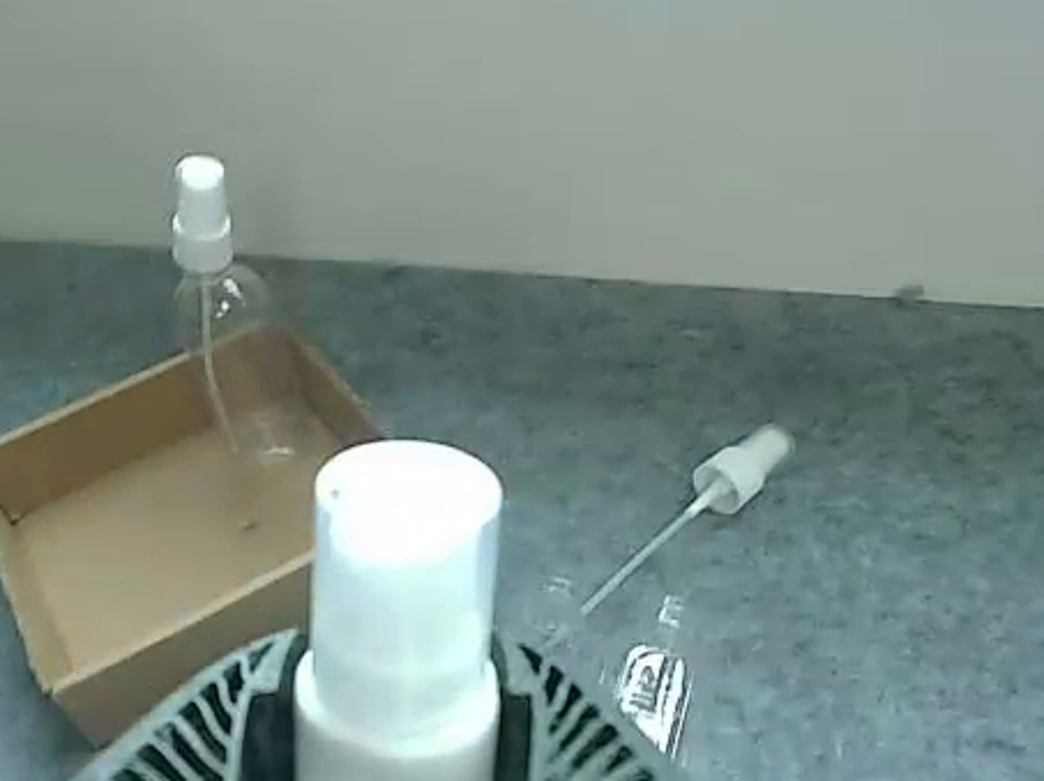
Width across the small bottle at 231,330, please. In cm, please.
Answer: Looks like 3.9 cm.
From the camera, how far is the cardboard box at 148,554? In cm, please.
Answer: Maybe 44.6 cm.
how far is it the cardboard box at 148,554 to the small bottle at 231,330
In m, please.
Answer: Roughly 0.103 m in a straight line.
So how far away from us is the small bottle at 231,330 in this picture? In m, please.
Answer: Roughly 0.426 m from the viewpoint.
